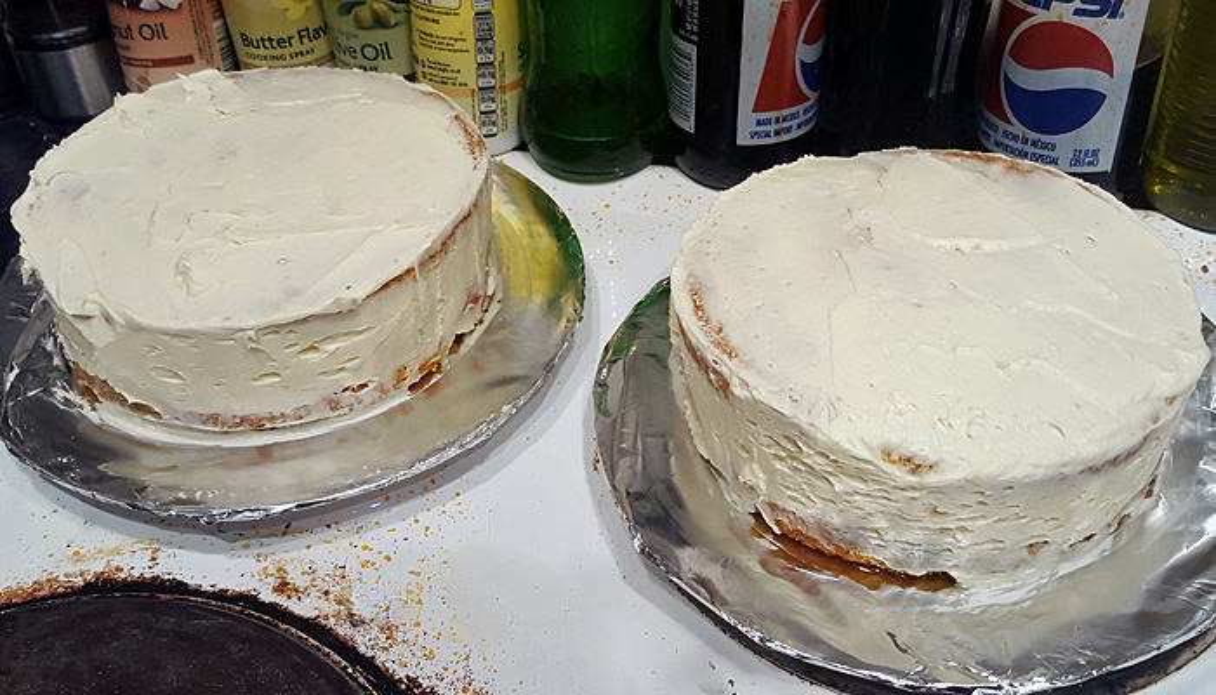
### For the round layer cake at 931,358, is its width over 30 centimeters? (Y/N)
N

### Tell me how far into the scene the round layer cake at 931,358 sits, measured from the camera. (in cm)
70.3

